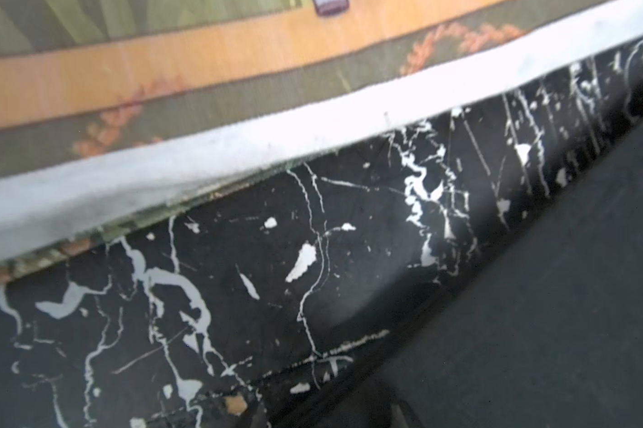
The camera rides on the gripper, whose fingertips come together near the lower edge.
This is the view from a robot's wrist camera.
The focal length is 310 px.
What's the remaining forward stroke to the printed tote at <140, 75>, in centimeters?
Something like 3.6cm.

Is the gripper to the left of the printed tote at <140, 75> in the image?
No

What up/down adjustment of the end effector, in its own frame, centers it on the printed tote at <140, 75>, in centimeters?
It's 9.0cm up.

